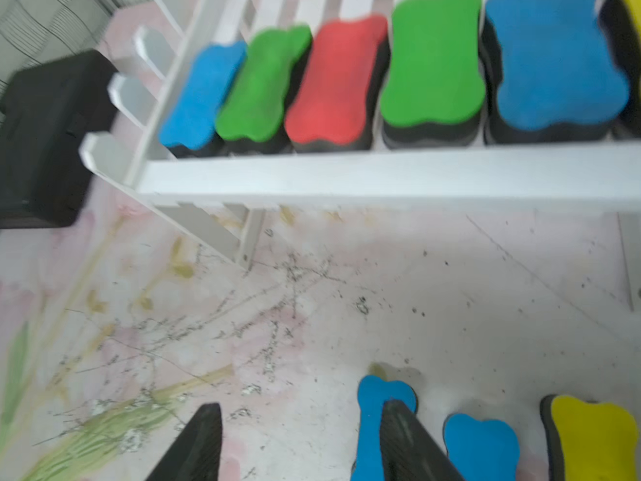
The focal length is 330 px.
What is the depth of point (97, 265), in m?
0.380
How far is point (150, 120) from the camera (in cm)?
19.3
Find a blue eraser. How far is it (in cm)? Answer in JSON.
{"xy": [375, 390], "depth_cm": 22.0}
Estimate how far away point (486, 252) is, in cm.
24.4
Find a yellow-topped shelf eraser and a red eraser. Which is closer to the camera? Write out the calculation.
Yellow-topped shelf eraser: pixel (592, 432), depth ≈ 17.3 cm
Red eraser: pixel (329, 116), depth ≈ 14.3 cm
Depths: 14.3 < 17.3
Closer: red eraser
